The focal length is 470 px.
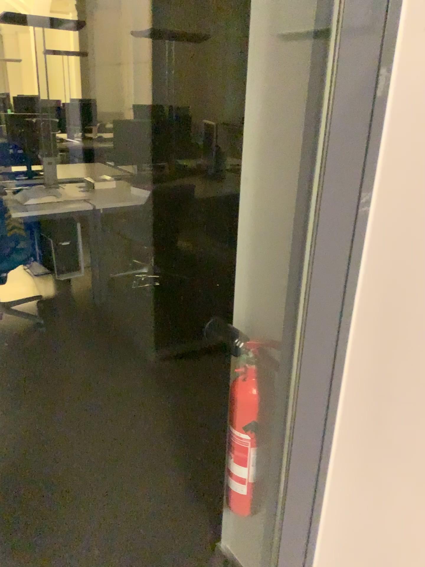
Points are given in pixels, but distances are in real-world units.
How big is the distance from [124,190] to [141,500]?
2707 millimetres

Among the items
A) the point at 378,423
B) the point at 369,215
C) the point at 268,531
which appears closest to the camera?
the point at 369,215

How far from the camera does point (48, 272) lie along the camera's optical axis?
3.47 metres

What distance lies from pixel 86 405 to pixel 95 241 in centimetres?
131

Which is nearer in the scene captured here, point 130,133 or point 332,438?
point 332,438

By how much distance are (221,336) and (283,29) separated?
7.65 feet

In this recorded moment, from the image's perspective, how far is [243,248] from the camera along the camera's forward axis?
1.16 metres

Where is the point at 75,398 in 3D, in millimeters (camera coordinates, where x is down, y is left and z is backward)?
(621, 698, -2416)

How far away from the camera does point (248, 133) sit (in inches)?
42.6

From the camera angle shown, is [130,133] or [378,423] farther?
[130,133]

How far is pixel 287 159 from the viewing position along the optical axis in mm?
996

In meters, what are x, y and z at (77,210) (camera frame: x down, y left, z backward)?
(-0.45, 0.90, -3.18)

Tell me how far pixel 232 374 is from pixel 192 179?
11.3 feet

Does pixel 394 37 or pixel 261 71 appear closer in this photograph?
pixel 394 37

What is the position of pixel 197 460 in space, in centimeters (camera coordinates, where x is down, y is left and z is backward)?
(79, 6, -203)

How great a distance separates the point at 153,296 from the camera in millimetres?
3574

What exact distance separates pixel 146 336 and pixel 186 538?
153 cm

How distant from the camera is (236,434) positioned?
1140 mm

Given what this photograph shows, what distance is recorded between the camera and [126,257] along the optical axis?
3916 millimetres

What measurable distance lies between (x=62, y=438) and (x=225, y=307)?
1.68 metres

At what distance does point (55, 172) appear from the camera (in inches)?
159

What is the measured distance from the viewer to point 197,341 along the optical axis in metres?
3.03

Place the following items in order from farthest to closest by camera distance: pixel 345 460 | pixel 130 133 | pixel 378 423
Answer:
pixel 130 133, pixel 345 460, pixel 378 423
